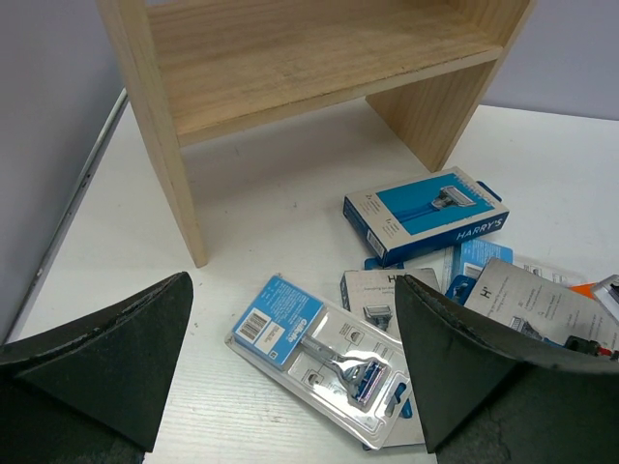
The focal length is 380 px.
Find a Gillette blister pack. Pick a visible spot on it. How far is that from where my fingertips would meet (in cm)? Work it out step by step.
Where the fingertips would meet: at (294, 280), depth: about 14.9 cm
Gillette blister pack: at (330, 357), depth: about 39.3 cm
Forward = object depth - fingertip depth = 39.3 - 14.9 = 24.4 cm
Right of the fingertips: about 2.9 cm
Down from the fingertips: about 10.8 cm
Straight-line distance = sqrt(forward^2 + right^2 + down^2) = sqrt(24.4^2 + 2.9^2 + 10.8^2) = 26.8 cm
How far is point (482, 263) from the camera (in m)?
0.490
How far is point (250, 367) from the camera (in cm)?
41.4
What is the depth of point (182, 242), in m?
0.491
